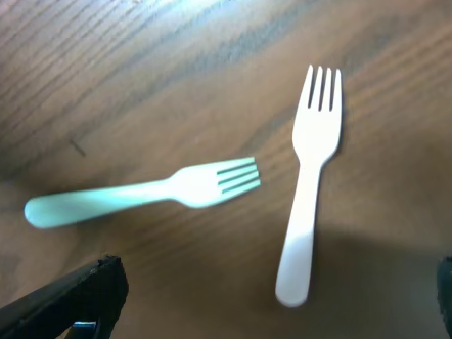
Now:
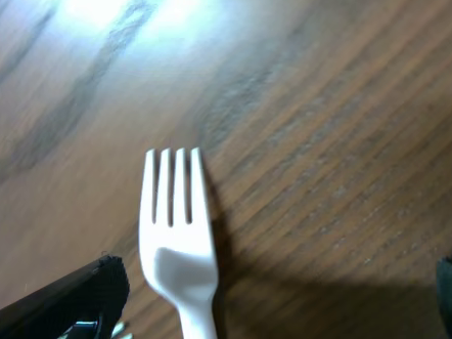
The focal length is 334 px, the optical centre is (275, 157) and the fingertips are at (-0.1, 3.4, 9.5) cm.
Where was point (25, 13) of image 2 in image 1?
out of view
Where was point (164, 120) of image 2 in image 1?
[323, 51]
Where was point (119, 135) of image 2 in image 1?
[292, 54]
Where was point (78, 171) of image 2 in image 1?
[259, 71]
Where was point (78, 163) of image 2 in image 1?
[260, 66]
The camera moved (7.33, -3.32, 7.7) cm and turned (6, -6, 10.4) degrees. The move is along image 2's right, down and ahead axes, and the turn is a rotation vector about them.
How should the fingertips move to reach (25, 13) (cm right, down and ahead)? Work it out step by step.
Match in image 1: out of view, so can't triangulate
Estimated depth ≈ 10.6 cm
Right of the camera ≈ -8.1 cm
Down from the camera ≈ -4.6 cm
Offset = (right, down, depth) − fingertips = (-8.1, -4.6, 10.6) − (-0.1, 3.4, 9.5) = (-8.0, -8.0, 1.1) cm
If I closed now, would that point be between the fingertips? no
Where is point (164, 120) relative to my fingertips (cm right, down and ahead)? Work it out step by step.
Match in image 1: (323, 51)
Lens distortion: small
With the camera's turn undone = (323, 51) rotated by (-6, 6, -10.4) degrees = (341, 77)
Disparity in x = 341 − 164 = 177 px
Pixels from centre = 341 − 275 = 66 px
Depth = (focal length × move right − pixels from centre × move ahead) / disparity = (334 × 7.33 − 66 × 7.7) / 177 = (2448.22 − 508.2) / 177 = 1940.02 / 177 = 11.0 cm
Right of the camera = (x − centre x) × depth / focal length = (164 − 275) × 11.0 / 334 = -3.7 cm
Down from the camera = (y − centre y) × depth / focal length = (120 − 157) × 11.0 / 334 = -1.2 cm
Offset = (right, down, depth) − fingertips = (-3.7, -1.2, 11.0) − (-0.1, 3.4, 9.5) = (-3.6, -4.6, 1.5) cm
If I closed now, would that point be between the fingertips? no
